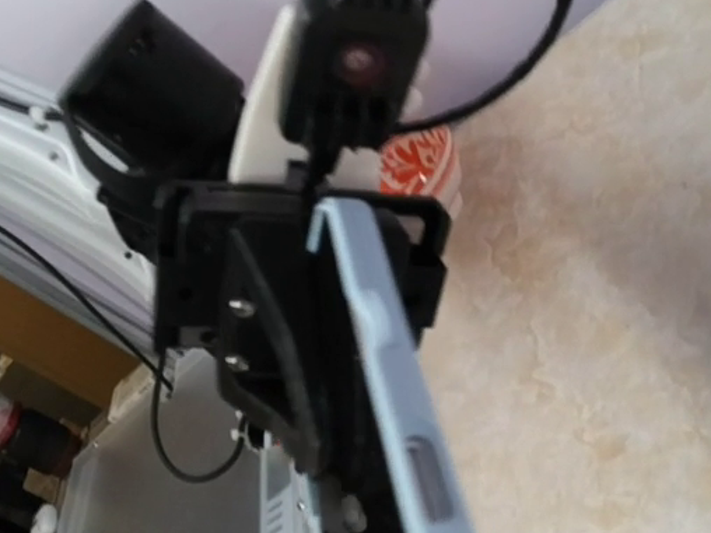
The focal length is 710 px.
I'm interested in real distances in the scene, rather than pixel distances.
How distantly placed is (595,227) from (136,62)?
0.306 metres

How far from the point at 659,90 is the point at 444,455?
429 mm

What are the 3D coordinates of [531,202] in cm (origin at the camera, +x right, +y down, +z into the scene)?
(12.9, -4.8, 51.3)

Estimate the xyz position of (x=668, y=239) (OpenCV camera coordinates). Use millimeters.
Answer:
(183, -16, 396)

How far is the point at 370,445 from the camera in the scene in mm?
174

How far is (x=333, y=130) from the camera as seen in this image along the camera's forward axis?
0.207m

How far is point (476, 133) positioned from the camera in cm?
62.9

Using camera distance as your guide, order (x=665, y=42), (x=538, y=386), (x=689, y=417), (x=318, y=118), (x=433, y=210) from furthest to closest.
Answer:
1. (x=665, y=42)
2. (x=538, y=386)
3. (x=689, y=417)
4. (x=433, y=210)
5. (x=318, y=118)

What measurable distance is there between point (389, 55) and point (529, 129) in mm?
404

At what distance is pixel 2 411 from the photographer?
0.890 m

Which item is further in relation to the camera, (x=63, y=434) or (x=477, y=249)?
(x=63, y=434)

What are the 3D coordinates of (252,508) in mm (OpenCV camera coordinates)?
(-83, 192, 547)

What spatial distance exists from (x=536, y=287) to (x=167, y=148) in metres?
0.269

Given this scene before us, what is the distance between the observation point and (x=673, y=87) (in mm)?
464

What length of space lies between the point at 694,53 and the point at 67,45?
0.532 m

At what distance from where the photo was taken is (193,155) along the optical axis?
285mm

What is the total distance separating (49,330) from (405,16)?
1628 millimetres

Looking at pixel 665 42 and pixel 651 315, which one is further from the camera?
pixel 665 42

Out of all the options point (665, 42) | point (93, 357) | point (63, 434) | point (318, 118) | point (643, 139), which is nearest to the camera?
point (318, 118)

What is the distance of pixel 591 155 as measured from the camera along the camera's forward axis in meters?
0.492

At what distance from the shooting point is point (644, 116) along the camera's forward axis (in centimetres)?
47.0

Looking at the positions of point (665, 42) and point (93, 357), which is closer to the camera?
point (665, 42)

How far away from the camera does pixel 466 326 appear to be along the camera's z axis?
19.21 inches
